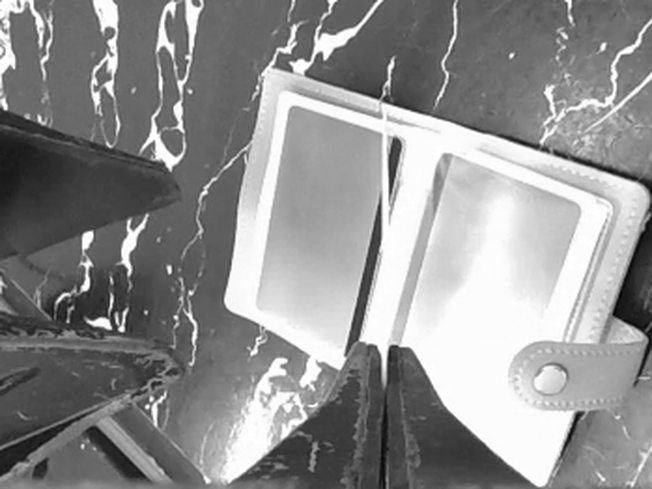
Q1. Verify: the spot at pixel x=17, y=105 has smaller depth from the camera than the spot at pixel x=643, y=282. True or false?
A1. False

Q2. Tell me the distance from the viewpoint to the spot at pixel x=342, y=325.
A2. 27.7 centimeters

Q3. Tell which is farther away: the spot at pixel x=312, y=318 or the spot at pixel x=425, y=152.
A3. The spot at pixel x=312, y=318

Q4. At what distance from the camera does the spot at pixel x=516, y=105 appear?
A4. 23.4 centimeters

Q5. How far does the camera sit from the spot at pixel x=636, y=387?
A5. 21.9 centimeters

